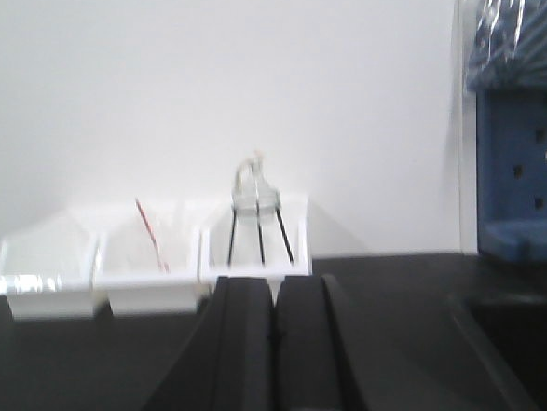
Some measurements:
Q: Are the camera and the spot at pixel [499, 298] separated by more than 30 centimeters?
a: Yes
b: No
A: a
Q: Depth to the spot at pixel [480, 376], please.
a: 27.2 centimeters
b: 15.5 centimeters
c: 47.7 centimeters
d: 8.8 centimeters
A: c
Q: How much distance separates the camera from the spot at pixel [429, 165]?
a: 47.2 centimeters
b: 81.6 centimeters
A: b
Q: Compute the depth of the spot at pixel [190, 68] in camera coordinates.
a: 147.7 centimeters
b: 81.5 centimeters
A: b
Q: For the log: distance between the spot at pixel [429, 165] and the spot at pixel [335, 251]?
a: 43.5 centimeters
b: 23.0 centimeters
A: b
